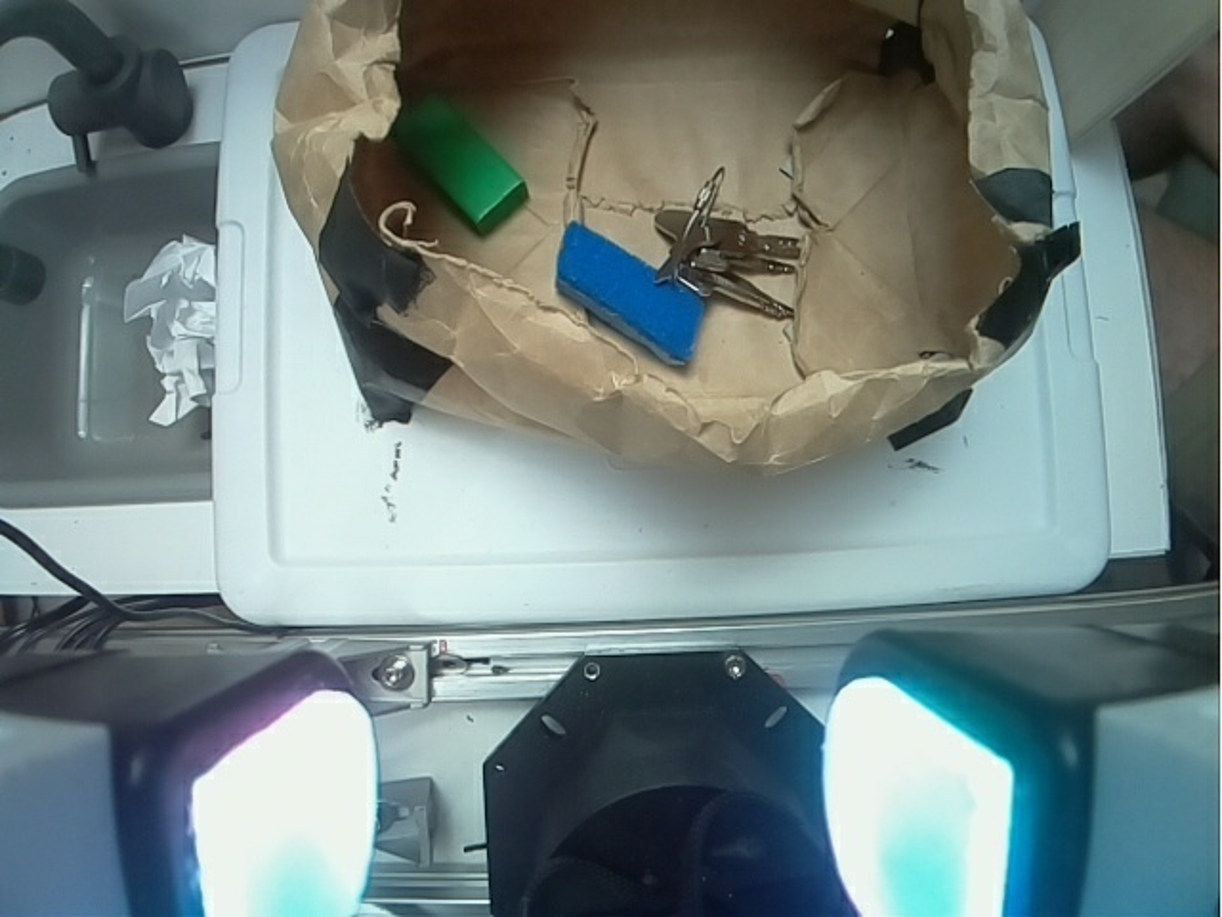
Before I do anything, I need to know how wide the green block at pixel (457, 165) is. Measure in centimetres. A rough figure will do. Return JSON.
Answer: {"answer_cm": 3}
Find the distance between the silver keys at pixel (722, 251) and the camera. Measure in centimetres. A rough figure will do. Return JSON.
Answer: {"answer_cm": 28}
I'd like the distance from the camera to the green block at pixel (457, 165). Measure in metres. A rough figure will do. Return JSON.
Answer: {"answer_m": 0.28}
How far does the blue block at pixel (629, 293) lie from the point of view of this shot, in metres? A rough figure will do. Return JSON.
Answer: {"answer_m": 0.27}
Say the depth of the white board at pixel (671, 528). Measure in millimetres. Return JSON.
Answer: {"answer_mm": 281}
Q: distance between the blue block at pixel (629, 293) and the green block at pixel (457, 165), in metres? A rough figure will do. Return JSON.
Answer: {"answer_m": 0.10}
